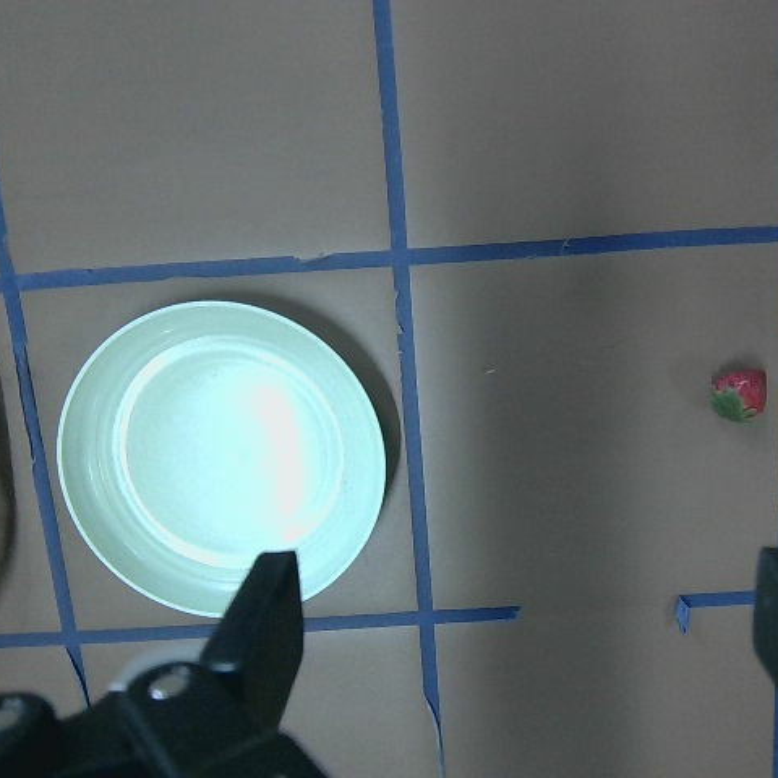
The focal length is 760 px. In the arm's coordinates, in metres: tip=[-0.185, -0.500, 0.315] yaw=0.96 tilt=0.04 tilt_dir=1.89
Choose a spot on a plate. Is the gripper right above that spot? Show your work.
Plate: pixel (222, 438)
Where the gripper would land: (489, 360)
Gap right in the picture ≈ -0.168 m
Gap up in the picture ≈ -0.047 m
Picture right, in the arm's axes = (cos(yaw), sin(yaw)) = (cos(0.96), sin(0.96)) = (0.574, 0.819)
Picture up, in the arm's axes = (-sin(yaw), cos(yaw)) = (-0.819, 0.574)
Move = gap right * picture right + gap up * picture up = -0.168 * (0.574, 0.819) + (-0.047) * (-0.819, 0.574) = (-0.058, -0.165) m
Target = tip + move = (-0.185, -0.500) + (-0.058, -0.165) = (-0.243, -0.665) m
Length of the move = sqrt((-0.058)^2 + (-0.165)^2) = 0.175 m
Lined up (within 0.02 m)? 0.175 >= 0.02, so no
